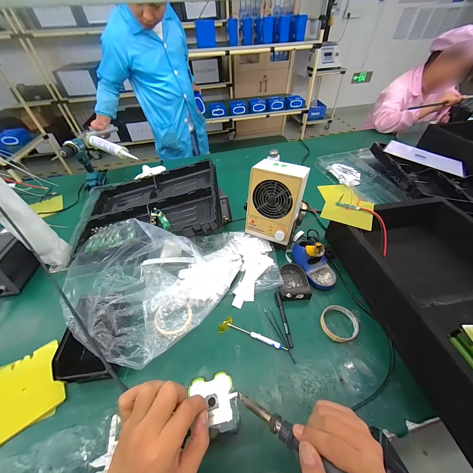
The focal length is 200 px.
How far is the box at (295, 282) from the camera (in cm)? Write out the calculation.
Opposite edges: (294, 263), (294, 300)
True size across the view ≈ 10.2 cm
Apparent size = 300 − 263 = 37 px
Depth = focal length × true size / apparent size = 200 × 10.2 / 37 = 55.1 cm
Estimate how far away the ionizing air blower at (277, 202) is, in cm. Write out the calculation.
Opposite edges: (282, 161), (272, 242)
True size across the view ≈ 24.6 cm
Apparent size = √((282 − 272)² + (242 − 161)²) = 82 px
Depth = focal length × true size / apparent size = 200 × 24.6 / 82 = 60.0 cm
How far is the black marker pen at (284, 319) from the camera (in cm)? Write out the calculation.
Opposite edges: (276, 291), (291, 348)
True size across the view ≈ 14.7 cm
Apparent size = √((291 − 276)² + (348 − 291)²) = 59 px
Depth = focal length × true size / apparent size = 200 × 14.7 / 59 = 49.8 cm
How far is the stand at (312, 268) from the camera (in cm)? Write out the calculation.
Opposite edges: (303, 240), (323, 290)
True size across the view ≈ 15.4 cm
Apparent size = √((323 − 303)² + (290 − 240)²) = 54 px
Depth = focal length × true size / apparent size = 200 × 15.4 / 54 = 57.0 cm
